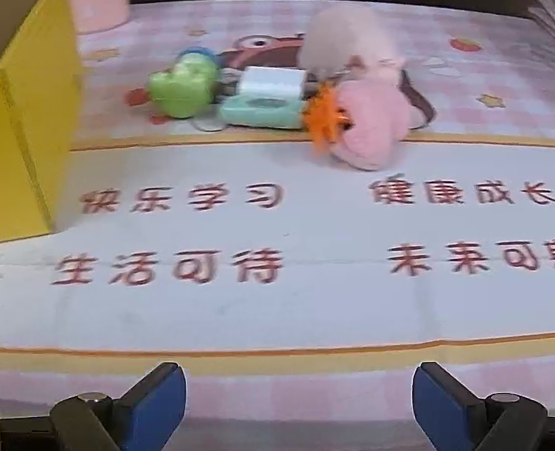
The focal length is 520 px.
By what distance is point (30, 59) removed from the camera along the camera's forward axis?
295 mm

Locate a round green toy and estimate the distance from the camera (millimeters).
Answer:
[182,92], 400 millimeters

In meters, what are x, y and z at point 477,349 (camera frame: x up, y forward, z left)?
(-0.063, 0.253, -0.103)

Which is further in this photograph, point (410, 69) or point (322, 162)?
point (410, 69)

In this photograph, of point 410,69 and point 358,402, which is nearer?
point 358,402

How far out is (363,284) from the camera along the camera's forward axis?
28.9 centimetres

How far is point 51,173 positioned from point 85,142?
0.262ft

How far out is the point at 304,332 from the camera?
0.868 ft

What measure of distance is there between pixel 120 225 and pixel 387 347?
180 millimetres

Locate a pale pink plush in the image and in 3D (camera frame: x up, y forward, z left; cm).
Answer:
(351,42), at (14.7, 40.3, -5.8)

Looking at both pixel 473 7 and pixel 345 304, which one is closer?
pixel 345 304

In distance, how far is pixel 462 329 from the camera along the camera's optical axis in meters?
0.26

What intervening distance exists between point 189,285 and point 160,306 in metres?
0.02

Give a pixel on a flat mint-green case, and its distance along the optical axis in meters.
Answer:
(262, 110), 0.397 meters

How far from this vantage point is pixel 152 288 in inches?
11.29

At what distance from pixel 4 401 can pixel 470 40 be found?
1.910ft

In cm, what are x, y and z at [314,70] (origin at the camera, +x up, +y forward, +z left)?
(13.5, 44.6, -3.1)

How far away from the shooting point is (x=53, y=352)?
25.4 centimetres

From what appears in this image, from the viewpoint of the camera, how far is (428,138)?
1.312 ft

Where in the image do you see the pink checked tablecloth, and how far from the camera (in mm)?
(492, 20), 631 mm

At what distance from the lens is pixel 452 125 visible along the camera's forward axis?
0.42 meters
